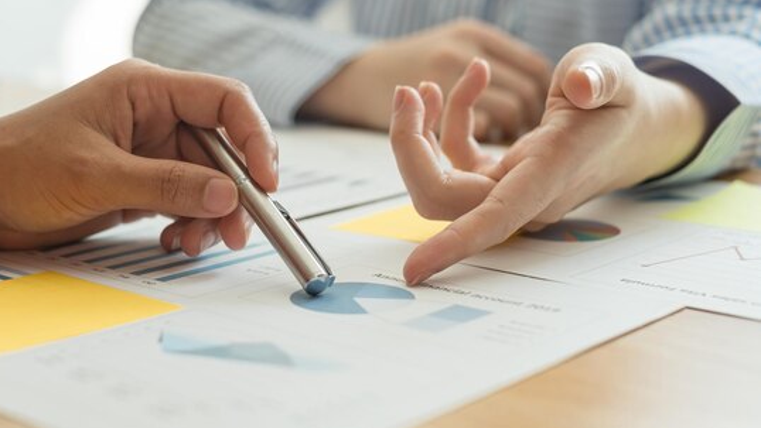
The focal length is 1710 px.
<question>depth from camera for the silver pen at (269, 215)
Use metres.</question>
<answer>approx. 0.669 metres</answer>
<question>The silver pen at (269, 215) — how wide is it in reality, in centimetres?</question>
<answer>approx. 1.2 centimetres</answer>
